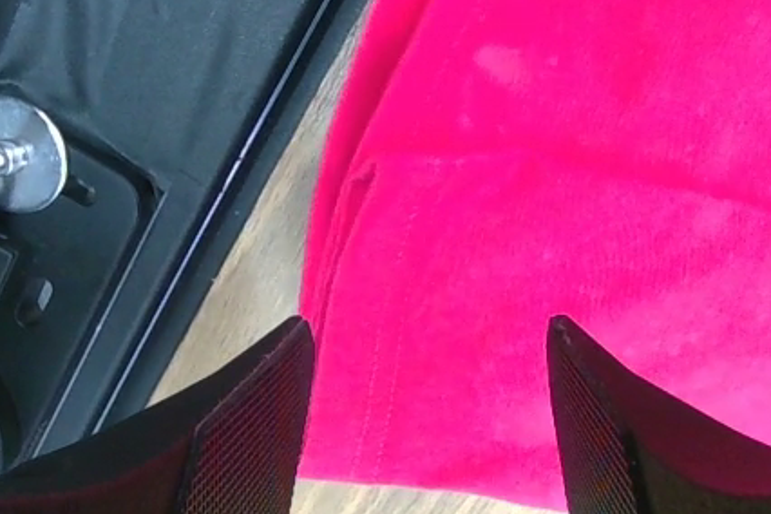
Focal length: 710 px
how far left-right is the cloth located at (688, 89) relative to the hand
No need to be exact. Right 6 centimetres
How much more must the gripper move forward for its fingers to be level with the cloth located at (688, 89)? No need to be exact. 6 centimetres
